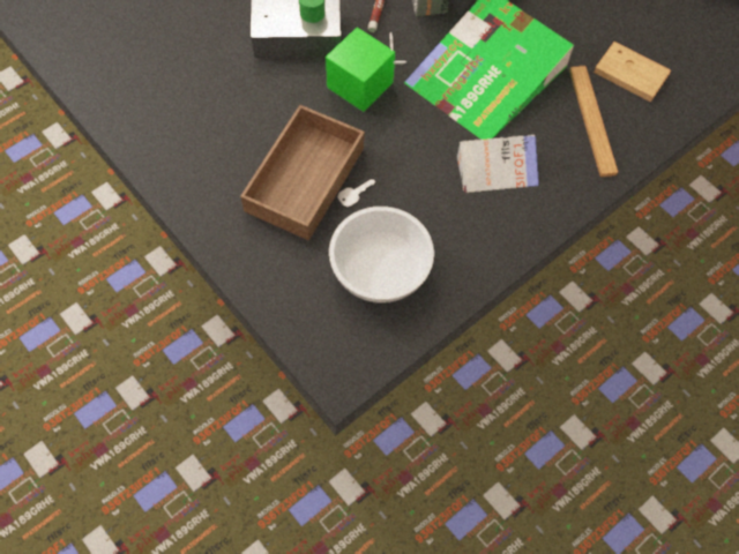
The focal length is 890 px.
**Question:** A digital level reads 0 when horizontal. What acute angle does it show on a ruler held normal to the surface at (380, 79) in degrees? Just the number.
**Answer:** 0

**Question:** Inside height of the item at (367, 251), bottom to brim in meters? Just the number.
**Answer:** 0.03

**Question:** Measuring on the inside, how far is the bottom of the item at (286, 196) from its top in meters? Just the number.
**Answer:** 0.03

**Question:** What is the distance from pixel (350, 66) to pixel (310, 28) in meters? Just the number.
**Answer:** 0.08

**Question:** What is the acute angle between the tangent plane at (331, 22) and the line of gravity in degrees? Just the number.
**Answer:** 90

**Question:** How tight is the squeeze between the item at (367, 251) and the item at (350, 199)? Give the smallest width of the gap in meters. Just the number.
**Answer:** 0.03

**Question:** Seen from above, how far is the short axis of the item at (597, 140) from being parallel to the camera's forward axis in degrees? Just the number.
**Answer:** 82

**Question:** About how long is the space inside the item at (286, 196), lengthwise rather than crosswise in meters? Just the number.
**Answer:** 0.12

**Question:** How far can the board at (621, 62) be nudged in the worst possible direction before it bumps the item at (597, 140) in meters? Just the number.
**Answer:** 0.01

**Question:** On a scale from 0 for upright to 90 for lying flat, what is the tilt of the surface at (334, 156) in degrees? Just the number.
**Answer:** 90

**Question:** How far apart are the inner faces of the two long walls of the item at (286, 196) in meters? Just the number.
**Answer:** 0.07

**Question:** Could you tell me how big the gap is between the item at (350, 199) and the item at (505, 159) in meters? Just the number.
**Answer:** 0.09

